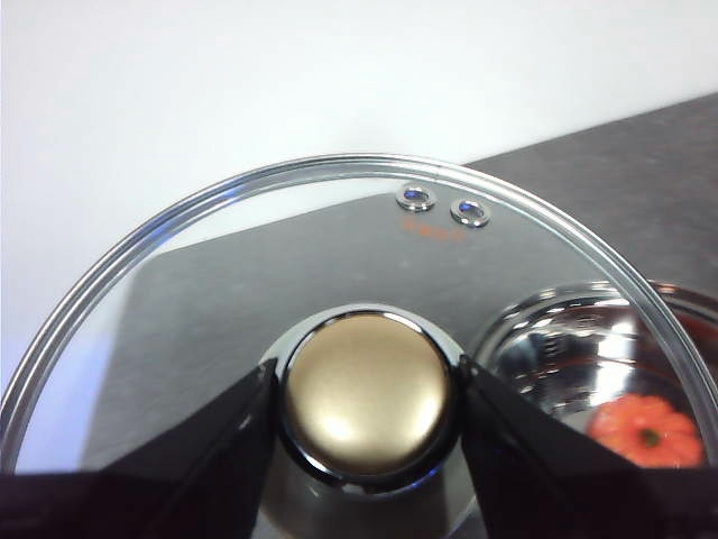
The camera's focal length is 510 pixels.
1. Give the depth of the lid at pixel (337, 292) relative to the camera. (in centimetres)
71.3 centimeters
2. Tell me the depth offset from the spot at (578, 365) to the spot at (198, 244). (in centimetres)
44.9 centimeters
3. Is the distance from the camera to the spot at (441, 313) smaller than the distance from the camera to the spot at (530, 57)?
yep
